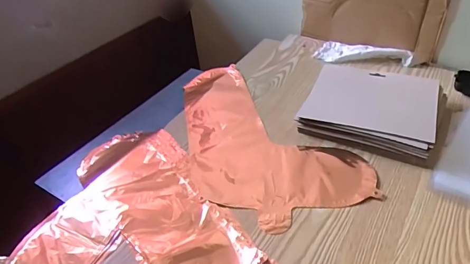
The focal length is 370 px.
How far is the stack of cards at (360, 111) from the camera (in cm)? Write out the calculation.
Opposite edges: (300, 107), (436, 131)
Real size: about 22.3 cm
Apparent size = sqrt((436 - 300)^2 + (131 - 107)^2) = 138 px
Depth = focal length * real size / apparent size = 370 * 22.3 / 138 = 59.8 cm
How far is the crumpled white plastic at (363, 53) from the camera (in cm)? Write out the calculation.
Opposite edges: (316, 50), (412, 61)
Real size: about 20.0 cm
Apparent size = sqrt((412 - 316)^2 + (61 - 50)^2) = 97 px
Depth = focal length * real size / apparent size = 370 * 20.0 / 97 = 76.3 cm
